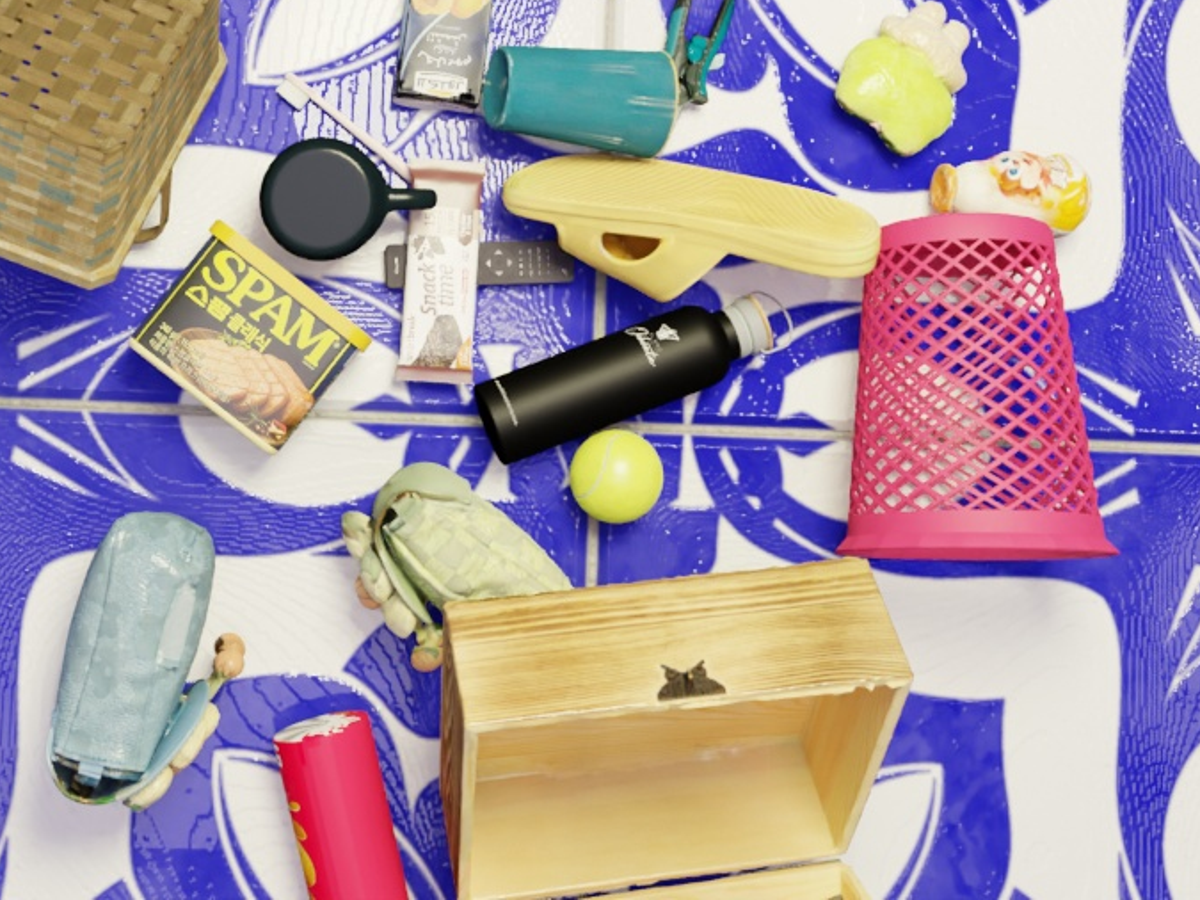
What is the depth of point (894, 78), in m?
1.184
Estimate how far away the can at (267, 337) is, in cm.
112.7
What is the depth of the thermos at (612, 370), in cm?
115.9
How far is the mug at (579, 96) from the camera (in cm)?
114.5
